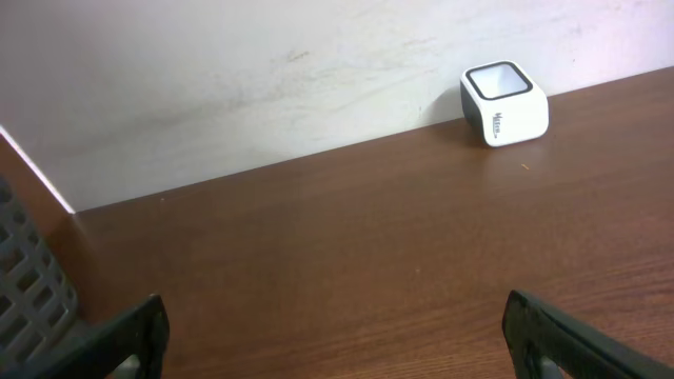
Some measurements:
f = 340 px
Does the TCP fall short of the grey basket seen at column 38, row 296 after 3 in along its heading?
(1) No
(2) Yes
2
Tell me whether the grey basket is left or right of the end effector.
(1) right
(2) left
2
